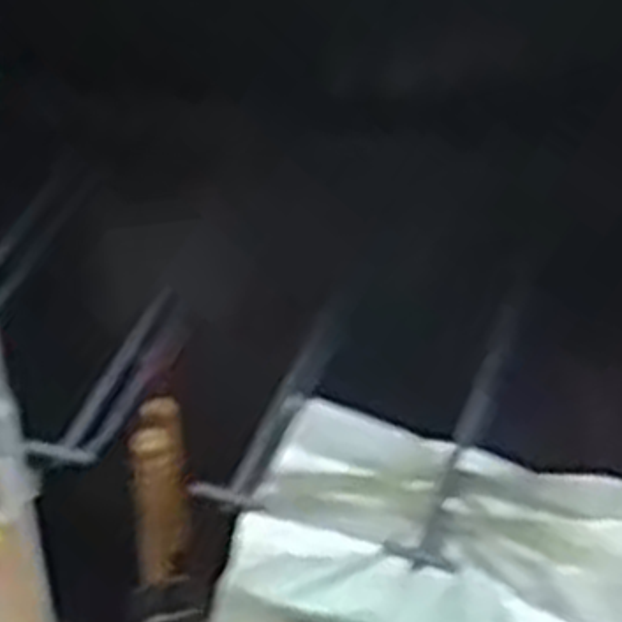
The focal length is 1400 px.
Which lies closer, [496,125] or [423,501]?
[423,501]

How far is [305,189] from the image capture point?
1.191 m

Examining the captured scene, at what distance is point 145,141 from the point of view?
122.0 centimetres

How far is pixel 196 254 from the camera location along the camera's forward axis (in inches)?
50.90

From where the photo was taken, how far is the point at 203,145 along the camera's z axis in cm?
120.2

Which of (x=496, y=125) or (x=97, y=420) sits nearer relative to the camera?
(x=97, y=420)

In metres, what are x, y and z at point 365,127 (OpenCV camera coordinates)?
(0.042, -0.143, 1.098)

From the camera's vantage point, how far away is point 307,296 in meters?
1.275

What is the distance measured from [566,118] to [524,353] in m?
0.276

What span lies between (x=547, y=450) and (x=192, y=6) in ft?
1.593

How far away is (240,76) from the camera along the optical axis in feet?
3.694

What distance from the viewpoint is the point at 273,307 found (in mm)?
1301

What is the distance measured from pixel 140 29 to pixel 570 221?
14.83 inches

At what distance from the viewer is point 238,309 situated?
132.0 centimetres

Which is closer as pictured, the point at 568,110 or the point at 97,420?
the point at 97,420

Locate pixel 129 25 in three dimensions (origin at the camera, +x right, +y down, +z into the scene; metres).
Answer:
(-0.148, -0.234, 1.133)

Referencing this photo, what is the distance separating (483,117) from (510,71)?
6.6cm

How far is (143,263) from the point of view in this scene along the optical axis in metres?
1.320

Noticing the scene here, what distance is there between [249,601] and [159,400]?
0.137 metres

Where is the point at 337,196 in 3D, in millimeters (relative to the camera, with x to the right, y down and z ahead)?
(22, -96, 1175)

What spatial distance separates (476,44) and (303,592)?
386 mm
